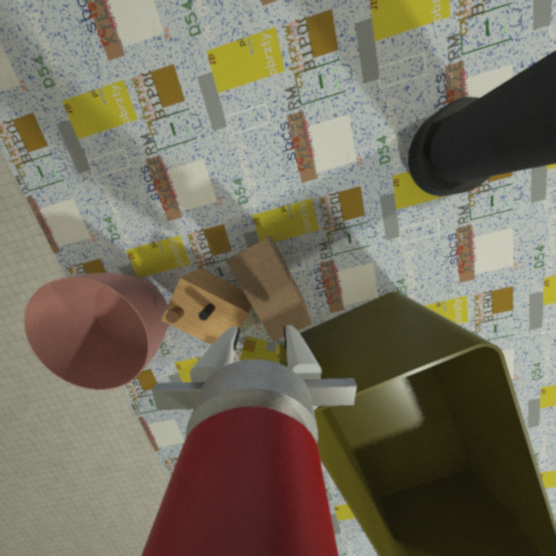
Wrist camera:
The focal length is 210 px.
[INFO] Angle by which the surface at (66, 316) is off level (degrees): 77 degrees
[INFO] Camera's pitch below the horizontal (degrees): 76 degrees
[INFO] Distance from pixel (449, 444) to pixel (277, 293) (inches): 15 inches
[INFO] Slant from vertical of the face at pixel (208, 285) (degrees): 0 degrees
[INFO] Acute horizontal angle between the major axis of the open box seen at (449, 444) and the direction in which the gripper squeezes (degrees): 63 degrees
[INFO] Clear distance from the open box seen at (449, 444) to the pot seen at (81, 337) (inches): 6 inches
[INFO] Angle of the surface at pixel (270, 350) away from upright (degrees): 0 degrees
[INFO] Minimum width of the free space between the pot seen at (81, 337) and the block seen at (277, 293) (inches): 4 inches
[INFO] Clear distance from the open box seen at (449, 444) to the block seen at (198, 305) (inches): 3 inches
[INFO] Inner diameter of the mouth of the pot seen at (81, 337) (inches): 5 inches
